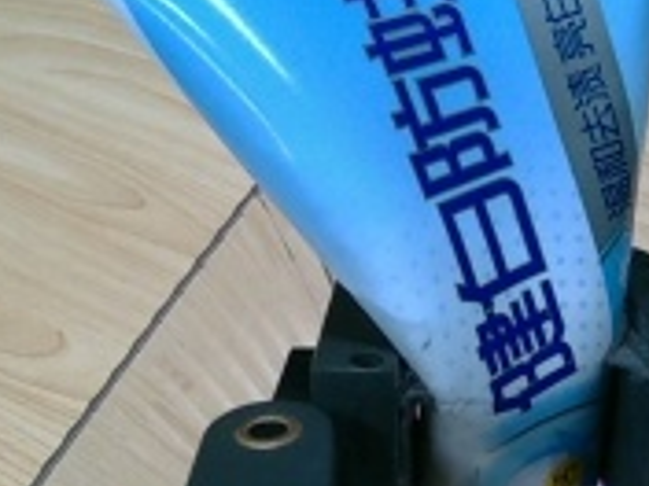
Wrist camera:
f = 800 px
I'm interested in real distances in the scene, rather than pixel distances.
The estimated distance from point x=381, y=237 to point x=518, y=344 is 18 millimetres.
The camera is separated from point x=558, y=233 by 81 millimetres.
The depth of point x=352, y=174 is 79 millimetres.
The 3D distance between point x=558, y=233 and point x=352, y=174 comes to 22 millimetres.
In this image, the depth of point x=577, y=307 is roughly 81 millimetres.
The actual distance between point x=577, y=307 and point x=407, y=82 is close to 29 millimetres.
